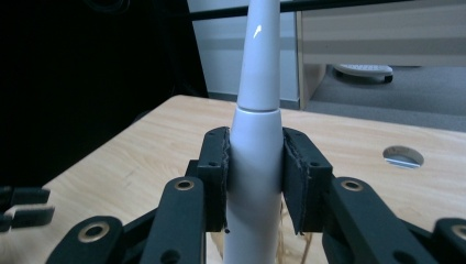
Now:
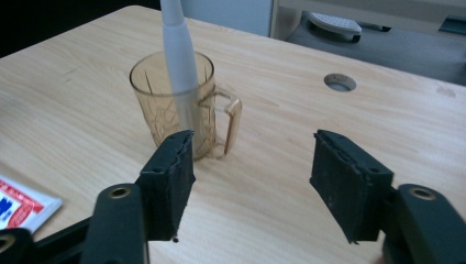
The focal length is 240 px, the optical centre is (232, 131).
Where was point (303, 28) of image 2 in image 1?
[330, 76]
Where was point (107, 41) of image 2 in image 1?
[158, 136]
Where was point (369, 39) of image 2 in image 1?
[403, 76]
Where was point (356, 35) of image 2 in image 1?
[388, 76]
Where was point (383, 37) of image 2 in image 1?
[417, 73]
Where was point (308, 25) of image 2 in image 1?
[334, 73]
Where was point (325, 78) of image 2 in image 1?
[384, 153]
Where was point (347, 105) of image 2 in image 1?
[421, 185]
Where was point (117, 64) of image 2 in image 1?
[170, 161]
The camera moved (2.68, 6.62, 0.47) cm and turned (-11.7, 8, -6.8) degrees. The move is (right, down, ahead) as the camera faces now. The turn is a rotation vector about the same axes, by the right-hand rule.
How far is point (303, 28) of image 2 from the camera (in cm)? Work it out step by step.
Match in image 1: (330, 76)
Lens distortion: small
With the camera's turn undone = (330, 76) rotated by (11.7, -8, 6.8) degrees = (306, 36)
Parallax in y = 36 - 28 = 8 px, too small to triangulate
Depth by eye ~ 179.2 cm
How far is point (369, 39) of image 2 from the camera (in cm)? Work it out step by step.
Match in image 1: (403, 76)
Lens distortion: small
With the camera's turn undone = (403, 76) rotated by (11.7, -8, 6.8) degrees = (373, 47)
Parallax in y = 47 - 39 = 8 px, too small to triangulate
Depth by eye ~ 166.5 cm
